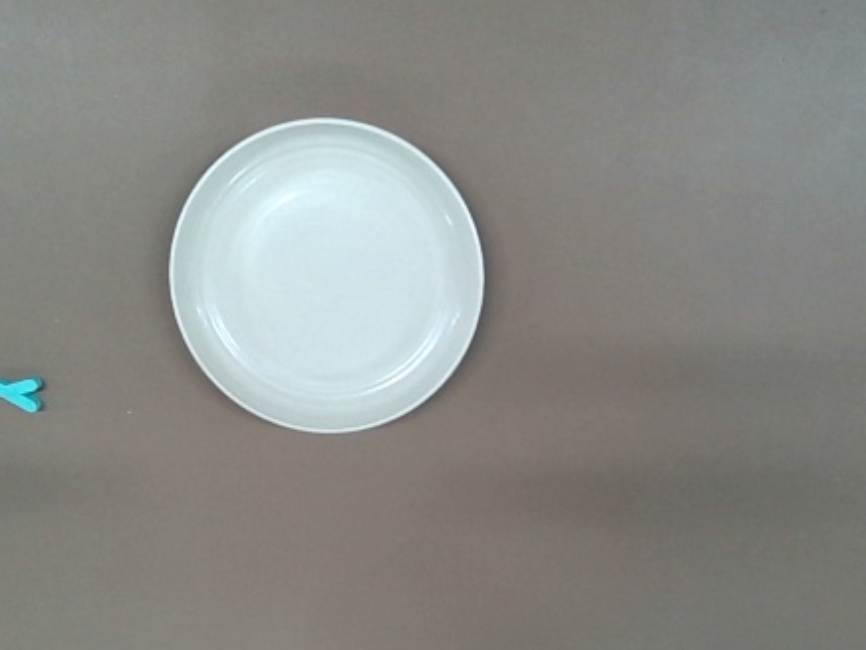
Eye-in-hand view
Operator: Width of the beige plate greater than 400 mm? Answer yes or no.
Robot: No
